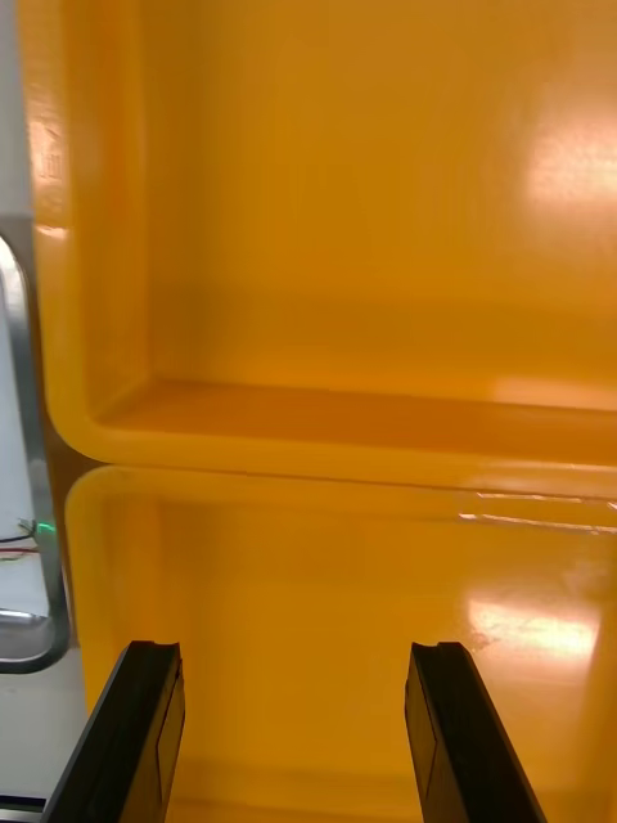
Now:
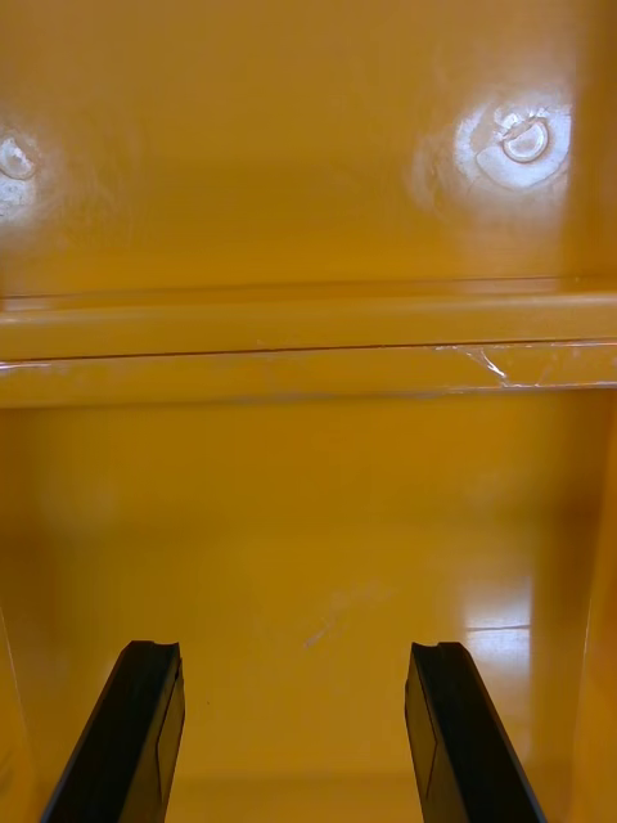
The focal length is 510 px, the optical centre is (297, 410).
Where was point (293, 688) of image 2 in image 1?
[391, 712]
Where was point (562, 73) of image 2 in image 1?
out of view
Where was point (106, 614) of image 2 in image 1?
[249, 637]
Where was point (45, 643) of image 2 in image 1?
[195, 654]
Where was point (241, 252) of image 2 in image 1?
[414, 372]
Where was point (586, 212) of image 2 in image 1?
out of view
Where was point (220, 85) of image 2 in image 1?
[422, 239]
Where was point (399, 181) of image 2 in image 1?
[556, 331]
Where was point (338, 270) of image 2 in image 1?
[492, 395]
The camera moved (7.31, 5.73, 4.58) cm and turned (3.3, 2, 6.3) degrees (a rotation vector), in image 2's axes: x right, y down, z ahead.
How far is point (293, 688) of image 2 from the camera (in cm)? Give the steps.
In image 1: (391, 712)
Lens distortion: small
With the camera's turn undone = (391, 712) rotated by (-3.3, -2, -6.3) degrees = (411, 739)
Disparity in x = 411 − 293 = 118 px
Pixels from centre = 411 − 297 = 114 px
Depth = (focal length × move right − pixels from centre × move ahead) / disparity = (510 × 7.31 − 114 × 4.58) / 118 = (3728.1 − 522.12) / 118 = 3205.98 / 118 = 27.2 cm
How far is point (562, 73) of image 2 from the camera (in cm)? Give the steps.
In image 1: out of view, so can't triangulate
Depth ≈ 20.1 cm
